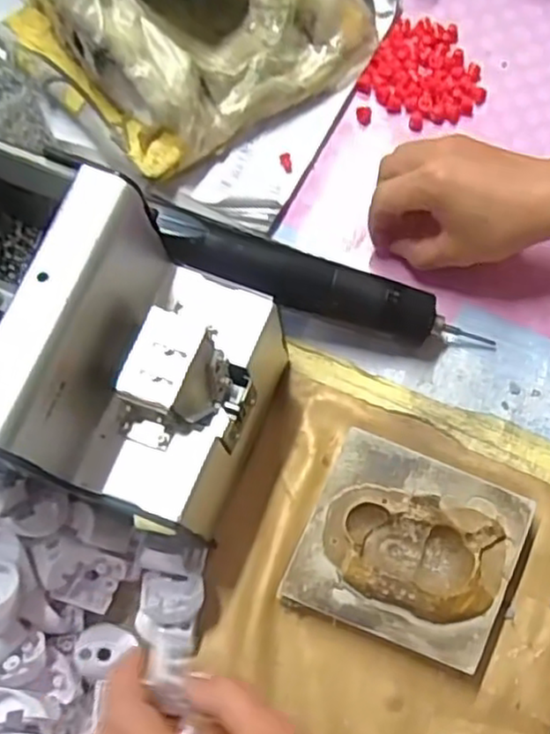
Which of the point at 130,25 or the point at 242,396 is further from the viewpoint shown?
the point at 130,25

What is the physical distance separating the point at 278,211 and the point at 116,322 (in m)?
0.150

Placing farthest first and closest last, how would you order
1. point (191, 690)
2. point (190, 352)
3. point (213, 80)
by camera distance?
point (213, 80)
point (190, 352)
point (191, 690)

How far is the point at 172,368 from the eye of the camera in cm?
33.5

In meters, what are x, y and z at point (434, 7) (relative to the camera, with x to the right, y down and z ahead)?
(0.121, -0.254, 0.542)

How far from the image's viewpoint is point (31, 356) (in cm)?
30.7

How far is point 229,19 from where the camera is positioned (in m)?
0.517

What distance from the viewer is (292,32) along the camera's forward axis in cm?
50.4

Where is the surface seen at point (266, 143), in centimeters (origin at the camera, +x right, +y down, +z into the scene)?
(0.0, -14.0, 49.2)

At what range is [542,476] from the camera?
391 mm

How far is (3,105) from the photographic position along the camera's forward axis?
51.1 centimetres

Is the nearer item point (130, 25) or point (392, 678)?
point (392, 678)

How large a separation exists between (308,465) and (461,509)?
0.312 feet

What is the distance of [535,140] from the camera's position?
19.11 inches

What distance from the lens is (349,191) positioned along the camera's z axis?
486 millimetres

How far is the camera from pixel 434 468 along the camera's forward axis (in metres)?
0.377

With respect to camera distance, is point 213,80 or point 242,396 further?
point 213,80

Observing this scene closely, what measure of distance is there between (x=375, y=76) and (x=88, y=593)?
0.387 m

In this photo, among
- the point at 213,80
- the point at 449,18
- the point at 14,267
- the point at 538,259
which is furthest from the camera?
the point at 449,18

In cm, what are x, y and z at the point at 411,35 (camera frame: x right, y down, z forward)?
(10.1, -22.7, 52.5)

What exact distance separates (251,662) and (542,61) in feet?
1.479

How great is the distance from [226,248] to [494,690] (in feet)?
0.957

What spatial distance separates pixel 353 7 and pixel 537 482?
1.116 ft
